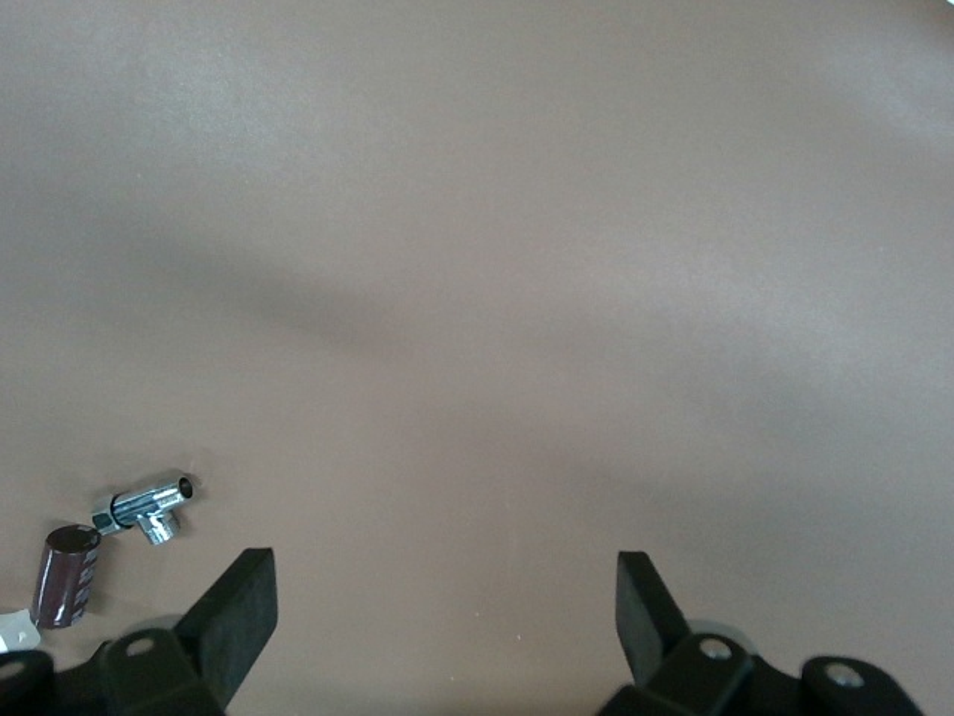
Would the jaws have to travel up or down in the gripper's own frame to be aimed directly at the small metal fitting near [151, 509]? down
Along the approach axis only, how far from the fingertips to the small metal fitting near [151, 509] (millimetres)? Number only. 195
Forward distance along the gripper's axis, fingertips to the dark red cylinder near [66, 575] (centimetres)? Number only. 19.5
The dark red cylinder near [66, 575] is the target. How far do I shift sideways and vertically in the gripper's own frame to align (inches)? 10.1 left and 3.5 down
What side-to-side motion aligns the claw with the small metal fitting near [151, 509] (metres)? 0.199 left
